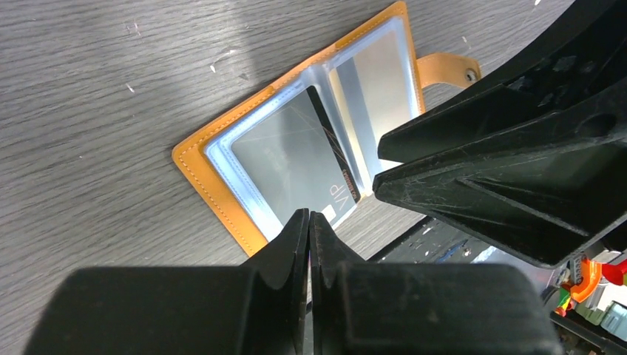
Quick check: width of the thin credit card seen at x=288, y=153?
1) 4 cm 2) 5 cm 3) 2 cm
2) 5 cm
